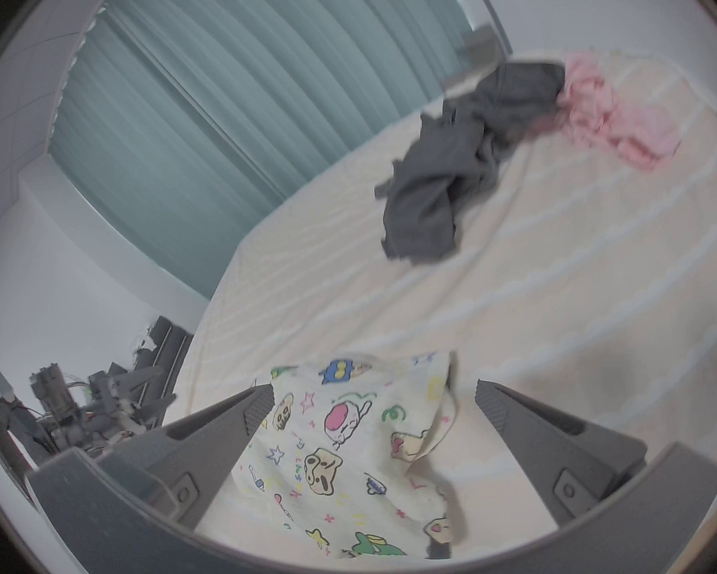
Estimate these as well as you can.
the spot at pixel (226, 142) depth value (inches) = 46
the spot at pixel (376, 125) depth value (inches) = 47
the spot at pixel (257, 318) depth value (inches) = 20
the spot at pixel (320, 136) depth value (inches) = 48
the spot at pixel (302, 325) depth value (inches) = 15
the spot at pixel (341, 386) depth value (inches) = 8
